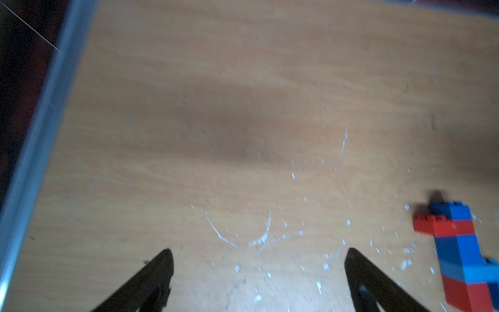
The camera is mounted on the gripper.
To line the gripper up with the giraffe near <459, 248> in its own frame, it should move 28.9 cm to the right and 12.9 cm down.
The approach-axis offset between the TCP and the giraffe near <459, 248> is 10.0 cm.
